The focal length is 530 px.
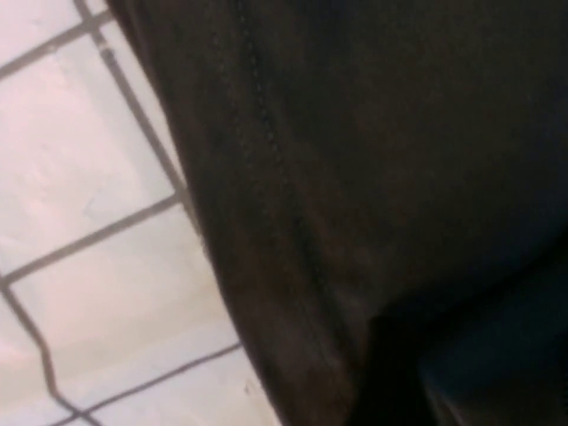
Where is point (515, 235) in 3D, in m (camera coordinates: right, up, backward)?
(0.051, -0.005, -0.118)

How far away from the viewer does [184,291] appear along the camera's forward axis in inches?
5.05

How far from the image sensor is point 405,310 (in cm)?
12.4

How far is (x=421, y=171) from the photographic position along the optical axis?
0.374 ft

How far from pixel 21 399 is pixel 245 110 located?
9.6 cm

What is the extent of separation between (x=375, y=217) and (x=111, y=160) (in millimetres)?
60

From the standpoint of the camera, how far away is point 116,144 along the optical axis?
119 mm

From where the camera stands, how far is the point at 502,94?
10.9 centimetres

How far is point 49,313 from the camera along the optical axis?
13.0 centimetres

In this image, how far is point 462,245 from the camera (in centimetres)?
11.8

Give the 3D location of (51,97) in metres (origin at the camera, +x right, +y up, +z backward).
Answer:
(-0.050, 0.025, -0.117)

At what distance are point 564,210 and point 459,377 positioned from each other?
4.4 cm

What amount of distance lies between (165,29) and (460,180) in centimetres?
6.9

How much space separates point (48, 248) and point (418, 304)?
0.087 m

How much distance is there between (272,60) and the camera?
10.9 centimetres

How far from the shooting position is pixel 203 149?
11.5 centimetres

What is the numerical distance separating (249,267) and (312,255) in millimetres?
14

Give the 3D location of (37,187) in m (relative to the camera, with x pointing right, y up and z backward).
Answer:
(-0.056, 0.006, -0.123)
